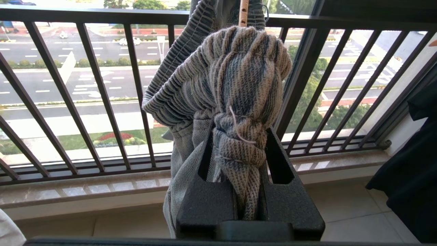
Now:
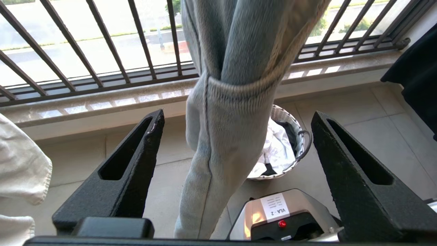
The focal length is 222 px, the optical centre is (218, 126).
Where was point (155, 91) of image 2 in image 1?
[152, 178]
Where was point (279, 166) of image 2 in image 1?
out of view
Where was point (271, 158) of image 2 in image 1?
out of view
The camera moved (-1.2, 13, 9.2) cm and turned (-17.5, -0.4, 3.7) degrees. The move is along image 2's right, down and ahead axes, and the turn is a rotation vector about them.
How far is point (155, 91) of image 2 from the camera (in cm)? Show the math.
Match in image 1: (152, 178)
Lens distortion: small
Without the rotation = (152, 178) rotated by (17.5, 0.4, -3.7) degrees = (157, 113)
Disparity in y = 113 − 91 = 22 px
Pixels from centre = 113 − 126 = -13 px
Depth = (focal length × move down − pixels from centre × move ahead) / disparity = (222 × 13 − (-13) × 9.2) / 22 = (2886 − (-119.6)) / 22 = 3005.6 / 22 = 136.6 cm
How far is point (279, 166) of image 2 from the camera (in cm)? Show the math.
Match in image 1: out of view, so can't triangulate
Depth ≈ 100.6 cm
